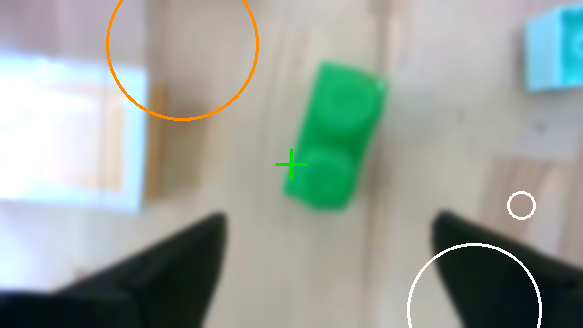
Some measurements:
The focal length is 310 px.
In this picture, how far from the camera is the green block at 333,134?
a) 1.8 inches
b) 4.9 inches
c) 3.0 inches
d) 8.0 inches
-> b
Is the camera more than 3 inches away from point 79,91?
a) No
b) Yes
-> b
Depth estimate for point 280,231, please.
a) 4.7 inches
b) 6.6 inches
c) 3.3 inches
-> b
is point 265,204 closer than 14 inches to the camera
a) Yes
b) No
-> a
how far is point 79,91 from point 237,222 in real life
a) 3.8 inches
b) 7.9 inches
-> a
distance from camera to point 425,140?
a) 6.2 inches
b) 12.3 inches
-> a
